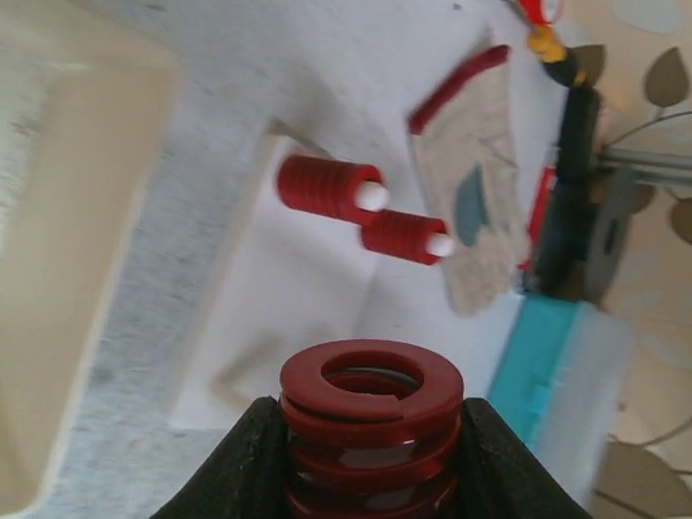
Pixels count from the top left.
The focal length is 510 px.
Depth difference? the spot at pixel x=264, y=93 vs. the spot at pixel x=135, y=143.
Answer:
0.112 m
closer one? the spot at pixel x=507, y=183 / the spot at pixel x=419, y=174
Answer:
The spot at pixel x=419, y=174
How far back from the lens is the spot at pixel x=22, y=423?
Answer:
0.166 m
